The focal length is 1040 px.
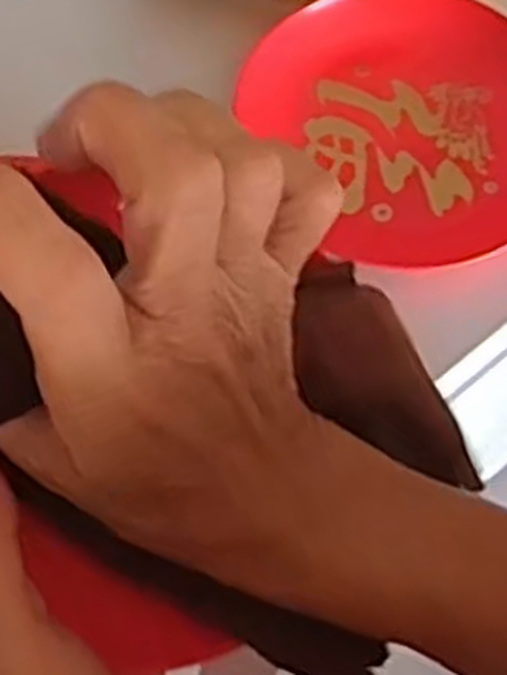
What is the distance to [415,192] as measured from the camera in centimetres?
46.6

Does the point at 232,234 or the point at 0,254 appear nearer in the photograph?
the point at 0,254

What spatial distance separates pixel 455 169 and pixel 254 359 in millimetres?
242

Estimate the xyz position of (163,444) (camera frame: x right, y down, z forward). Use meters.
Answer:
(-0.021, 0.025, 0.246)

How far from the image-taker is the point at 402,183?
467 millimetres

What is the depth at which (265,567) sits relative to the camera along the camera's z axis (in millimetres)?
280

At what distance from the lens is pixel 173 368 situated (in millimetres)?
240

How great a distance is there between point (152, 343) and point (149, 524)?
0.053m

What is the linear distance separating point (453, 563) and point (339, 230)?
19.5 centimetres

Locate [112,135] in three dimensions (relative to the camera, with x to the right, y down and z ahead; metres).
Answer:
(-0.030, -0.043, 0.217)

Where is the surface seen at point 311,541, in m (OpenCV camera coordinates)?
(0.015, 0.053, 0.280)

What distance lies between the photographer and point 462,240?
1.494ft

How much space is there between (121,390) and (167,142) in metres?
0.055

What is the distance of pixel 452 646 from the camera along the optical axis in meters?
0.302

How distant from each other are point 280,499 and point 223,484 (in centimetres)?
2.0

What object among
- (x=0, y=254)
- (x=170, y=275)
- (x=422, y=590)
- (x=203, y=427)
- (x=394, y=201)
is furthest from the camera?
(x=394, y=201)

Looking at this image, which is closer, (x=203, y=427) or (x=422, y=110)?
(x=203, y=427)

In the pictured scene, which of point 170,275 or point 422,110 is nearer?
point 170,275

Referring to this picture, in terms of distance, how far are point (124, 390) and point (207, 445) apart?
0.112 feet

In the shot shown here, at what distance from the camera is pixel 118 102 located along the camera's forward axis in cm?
21.8

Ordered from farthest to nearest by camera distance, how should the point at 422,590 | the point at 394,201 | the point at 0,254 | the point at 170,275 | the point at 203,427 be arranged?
the point at 394,201, the point at 422,590, the point at 203,427, the point at 170,275, the point at 0,254

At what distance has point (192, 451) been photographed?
25.3 cm

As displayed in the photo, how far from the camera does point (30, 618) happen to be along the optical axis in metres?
0.259
